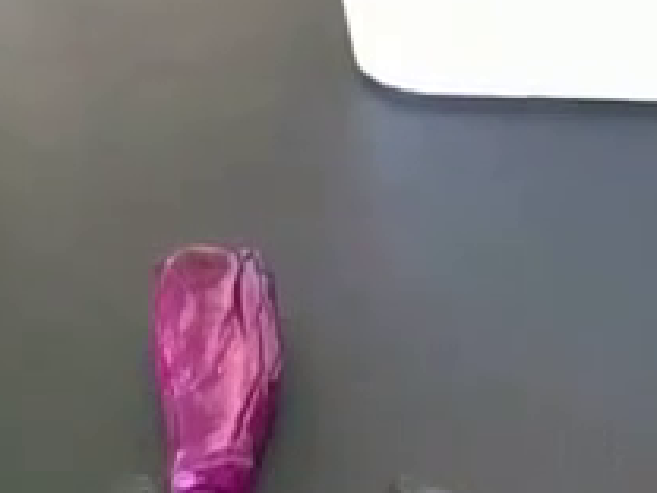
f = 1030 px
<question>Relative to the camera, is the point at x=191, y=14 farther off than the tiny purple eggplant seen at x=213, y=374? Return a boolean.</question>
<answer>True</answer>
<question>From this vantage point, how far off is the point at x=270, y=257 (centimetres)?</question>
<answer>About 20.5 centimetres</answer>
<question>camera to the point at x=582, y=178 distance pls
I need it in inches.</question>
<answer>About 8.5 inches</answer>
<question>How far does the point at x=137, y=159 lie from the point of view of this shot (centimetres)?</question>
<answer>About 23.9 centimetres</answer>
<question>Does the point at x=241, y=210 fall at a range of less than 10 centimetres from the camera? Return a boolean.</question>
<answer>False</answer>
